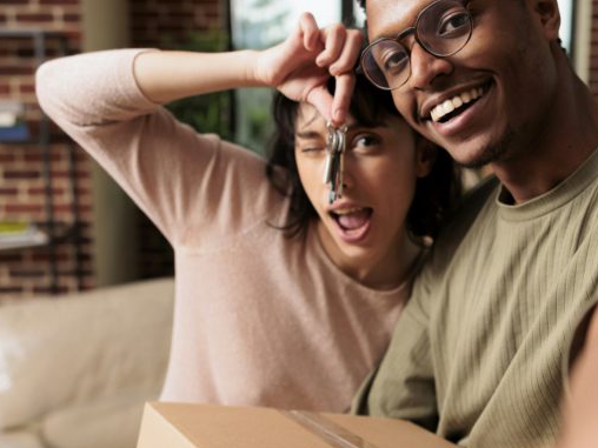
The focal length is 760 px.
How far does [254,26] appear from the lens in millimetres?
4775

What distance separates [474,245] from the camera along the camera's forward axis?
1.02m

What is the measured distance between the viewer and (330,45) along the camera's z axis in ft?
3.39

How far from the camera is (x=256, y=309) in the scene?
4.17 feet

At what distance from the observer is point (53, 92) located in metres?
1.28

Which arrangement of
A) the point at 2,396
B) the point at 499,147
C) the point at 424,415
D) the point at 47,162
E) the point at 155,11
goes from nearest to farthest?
the point at 499,147 → the point at 424,415 → the point at 2,396 → the point at 47,162 → the point at 155,11

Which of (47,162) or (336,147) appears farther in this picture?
(47,162)

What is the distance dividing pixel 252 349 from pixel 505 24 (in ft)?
2.21

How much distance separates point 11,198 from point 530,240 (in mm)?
3013

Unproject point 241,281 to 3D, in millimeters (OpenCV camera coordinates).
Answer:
(-95, 96, 1280)

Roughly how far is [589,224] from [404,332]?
0.43m

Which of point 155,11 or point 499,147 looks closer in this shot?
point 499,147

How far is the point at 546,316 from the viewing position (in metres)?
0.78

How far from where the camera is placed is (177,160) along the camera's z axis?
1.30 m

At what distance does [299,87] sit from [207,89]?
0.15m

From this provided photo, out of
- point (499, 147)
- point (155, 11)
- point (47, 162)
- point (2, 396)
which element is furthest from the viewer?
point (155, 11)

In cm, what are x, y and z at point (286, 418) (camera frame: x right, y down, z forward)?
(-1, 19, 76)

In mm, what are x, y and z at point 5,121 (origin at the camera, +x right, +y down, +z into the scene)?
(-1205, -422, 3180)

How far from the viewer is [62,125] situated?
1309mm

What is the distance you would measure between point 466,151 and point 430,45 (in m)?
0.13

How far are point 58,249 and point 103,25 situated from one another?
46.1 inches

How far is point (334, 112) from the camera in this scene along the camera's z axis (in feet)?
3.45
